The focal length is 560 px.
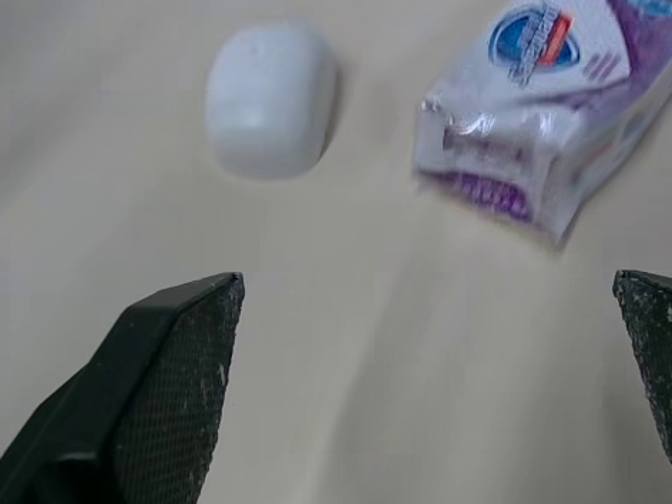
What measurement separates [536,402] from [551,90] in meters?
0.081

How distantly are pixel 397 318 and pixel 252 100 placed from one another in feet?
0.280

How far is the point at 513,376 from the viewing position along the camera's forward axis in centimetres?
13.5

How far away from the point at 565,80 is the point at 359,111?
2.85 inches

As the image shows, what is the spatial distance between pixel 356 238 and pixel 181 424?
99 millimetres

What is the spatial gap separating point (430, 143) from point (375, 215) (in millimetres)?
28

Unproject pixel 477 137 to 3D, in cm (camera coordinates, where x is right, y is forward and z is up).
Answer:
(3.8, 14.7, 3.1)

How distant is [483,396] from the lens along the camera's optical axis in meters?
0.135

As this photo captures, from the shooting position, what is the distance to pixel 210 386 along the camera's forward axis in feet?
0.283

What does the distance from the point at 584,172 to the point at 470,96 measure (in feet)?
0.124

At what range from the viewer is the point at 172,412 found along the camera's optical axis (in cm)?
7.2

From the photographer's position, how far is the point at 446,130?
0.497 feet

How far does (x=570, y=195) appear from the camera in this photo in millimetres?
150

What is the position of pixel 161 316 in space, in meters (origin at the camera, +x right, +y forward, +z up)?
(-0.023, 0.074, -0.008)

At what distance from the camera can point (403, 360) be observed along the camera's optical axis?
0.144 metres

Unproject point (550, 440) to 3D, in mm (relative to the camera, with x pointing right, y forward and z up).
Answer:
(49, 123, -43)

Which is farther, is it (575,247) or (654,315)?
(575,247)

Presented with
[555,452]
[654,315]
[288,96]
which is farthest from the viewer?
[288,96]

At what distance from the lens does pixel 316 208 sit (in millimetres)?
175

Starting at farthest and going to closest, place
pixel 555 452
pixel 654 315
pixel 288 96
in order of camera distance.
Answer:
pixel 288 96 > pixel 555 452 > pixel 654 315

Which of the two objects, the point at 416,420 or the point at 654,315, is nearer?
the point at 654,315

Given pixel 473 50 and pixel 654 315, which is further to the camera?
pixel 473 50

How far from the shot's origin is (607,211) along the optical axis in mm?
158
